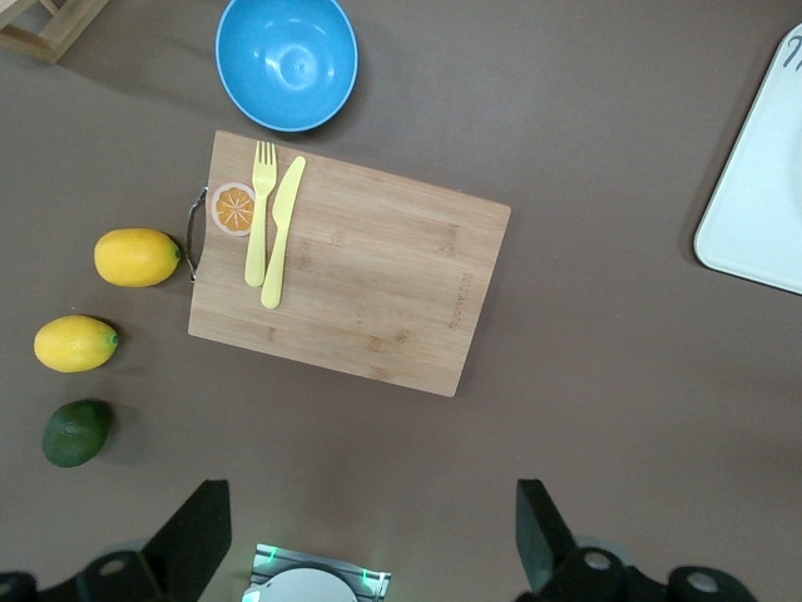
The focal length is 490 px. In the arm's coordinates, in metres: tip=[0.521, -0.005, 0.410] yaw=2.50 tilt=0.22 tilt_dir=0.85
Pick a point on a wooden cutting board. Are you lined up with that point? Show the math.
Wooden cutting board: at (391, 253)
Spot straight below the gripper: (401, 252)
Gap right in the image ≈ -0.011 m
Gap up in the image ≈ -0.001 m
Image right, in the arm's axes = (cos(yaw), sin(yaw)) = (cos(2.50), sin(2.50)) = (-0.801, 0.598)
Image up, in the arm's axes = (-sin(yaw), cos(yaw)) = (-0.598, -0.801)
Move = gap right · image right + gap up · image up = -0.011 · (-0.801, 0.598) + (-0.001) · (-0.598, -0.801) = (0.009, -0.006) m
Goal = tip + move = (0.521, -0.005) + (0.009, -0.006) = (0.530, -0.011) m
Length of the move = √(0.009² + (-0.006)²) = 0.011 m
Lined up (within 0.02 m)? 0.011 < 0.02, so yes
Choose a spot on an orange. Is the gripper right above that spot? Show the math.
Orange: at (232, 201)
Spot straight below the gripper: (401, 252)
Gap right in the image ≈ -0.184 m
Gap up in the image ≈ 0.061 m
Image right, in the arm's axes = (cos(yaw), sin(yaw)) = (cos(2.50), sin(2.50)) = (-0.801, 0.598)
Image up, in the arm's axes = (-sin(yaw), cos(yaw)) = (-0.598, -0.801)
Move = gap right · image right + gap up · image up = -0.184 · (-0.801, 0.598) + 0.061 · (-0.598, -0.801) = (0.111, -0.159) m
Goal = tip + move = (0.521, -0.005) + (0.111, -0.159) = (0.632, -0.164) m
Length of the move = √(0.111² + (-0.159)²) = 0.194 m
Lined up (within 0.02 m)? 0.194 ≥ 0.02, so no
